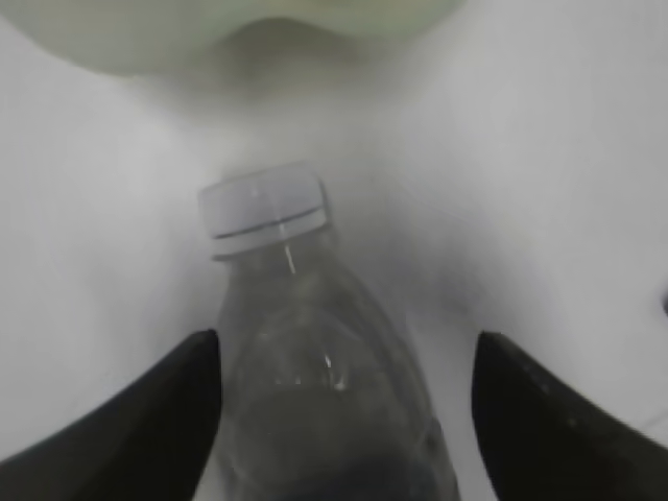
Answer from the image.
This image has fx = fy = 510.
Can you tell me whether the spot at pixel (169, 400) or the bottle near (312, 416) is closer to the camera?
the spot at pixel (169, 400)
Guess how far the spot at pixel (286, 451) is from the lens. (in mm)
159mm
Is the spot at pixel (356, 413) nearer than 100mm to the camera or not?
no
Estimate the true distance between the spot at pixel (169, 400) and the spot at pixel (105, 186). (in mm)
82mm
